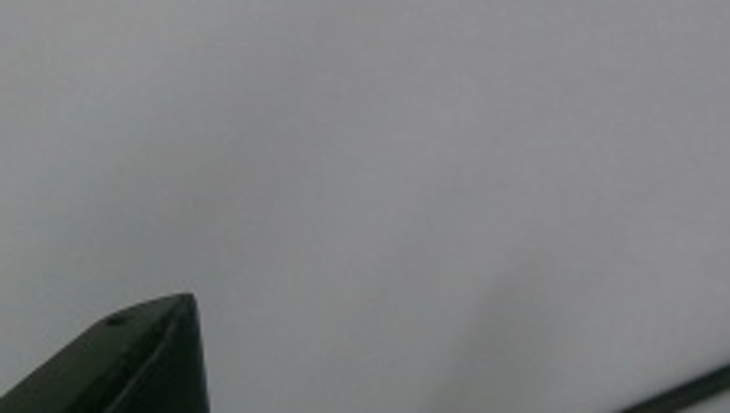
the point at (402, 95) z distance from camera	8.5in
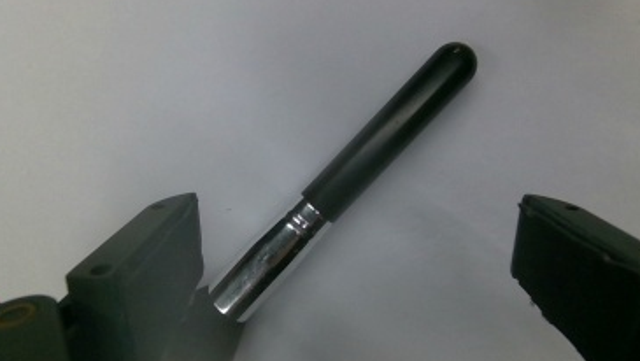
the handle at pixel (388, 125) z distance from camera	5.3in
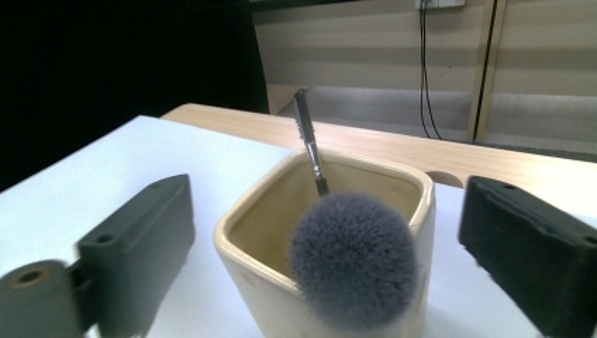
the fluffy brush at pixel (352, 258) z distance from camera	2.8in
